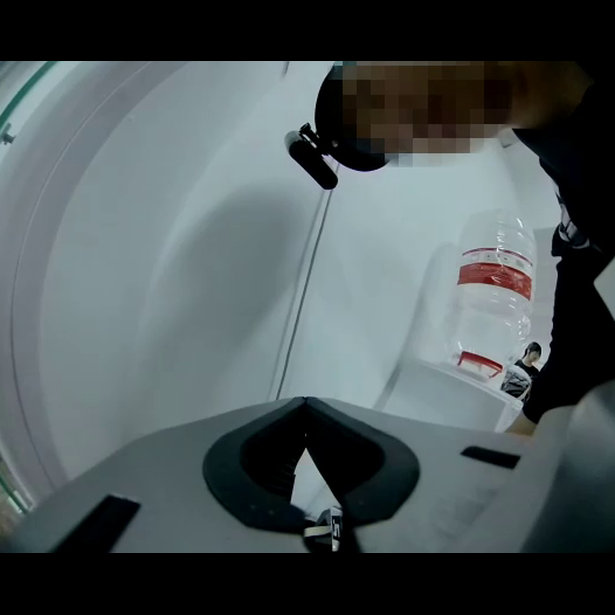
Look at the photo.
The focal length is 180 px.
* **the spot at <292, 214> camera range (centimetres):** 34
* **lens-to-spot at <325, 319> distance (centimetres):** 37
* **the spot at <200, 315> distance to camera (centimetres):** 30
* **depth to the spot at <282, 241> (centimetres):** 34
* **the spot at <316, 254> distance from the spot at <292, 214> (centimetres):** 9
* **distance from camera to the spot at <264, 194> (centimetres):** 32
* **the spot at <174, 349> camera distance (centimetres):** 29
